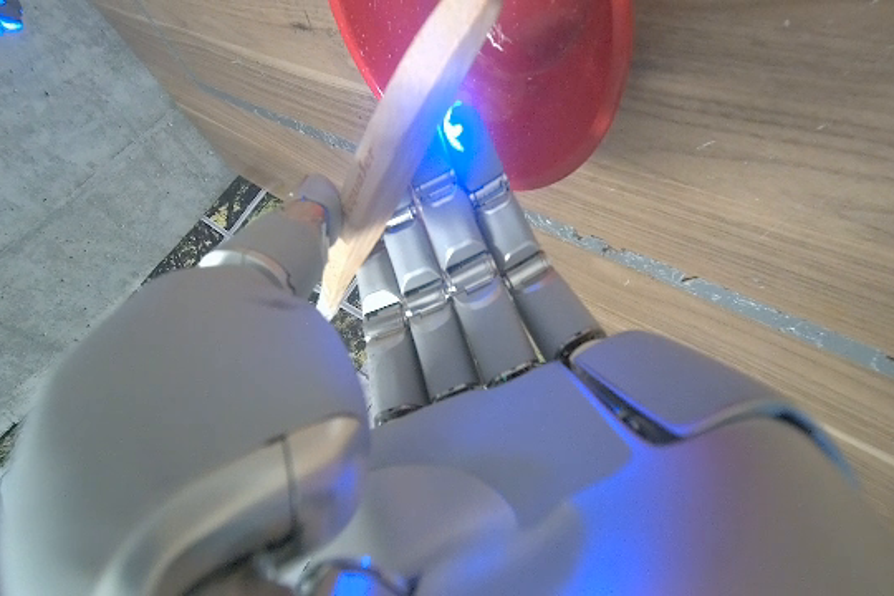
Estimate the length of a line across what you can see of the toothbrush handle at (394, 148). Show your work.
Physical span ≈ 1.8 cm
Endpoints: (365, 133), (419, 161)
Span in pixels = √((419 − 365)² + (161 − 133)²) = 61 px
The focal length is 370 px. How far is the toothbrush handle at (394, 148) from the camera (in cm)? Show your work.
Depth = focal length × physical span ÷ span in pixels = 370 × 1.8 ÷ 61 = 10.9 cm
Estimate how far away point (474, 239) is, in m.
0.12
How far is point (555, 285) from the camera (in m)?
0.11
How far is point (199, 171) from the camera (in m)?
0.86
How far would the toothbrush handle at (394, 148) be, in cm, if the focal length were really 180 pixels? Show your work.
Depth = focal length × physical span ÷ span in pixels = 180 × 1.8 ÷ 61 = 5.3 cm
